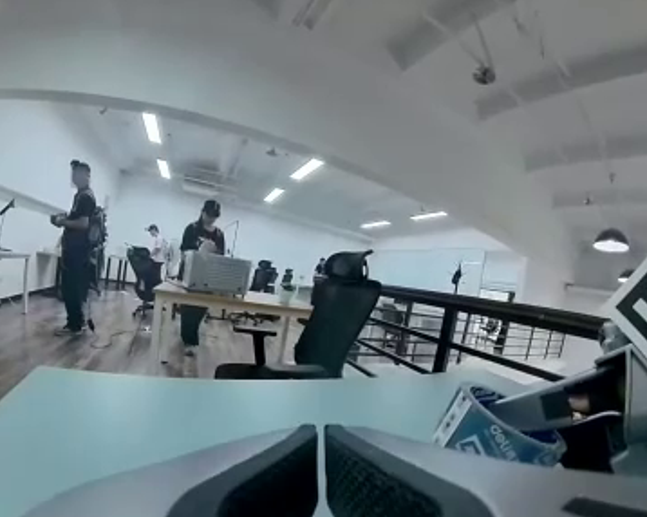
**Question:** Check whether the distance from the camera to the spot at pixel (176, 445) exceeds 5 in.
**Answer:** Yes.

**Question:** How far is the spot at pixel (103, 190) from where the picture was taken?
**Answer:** It's about 455.3 cm away.

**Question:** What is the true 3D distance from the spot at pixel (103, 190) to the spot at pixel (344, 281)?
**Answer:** Looks like 570.6 cm.

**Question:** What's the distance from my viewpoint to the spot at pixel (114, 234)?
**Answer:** 465.6 cm from the camera.

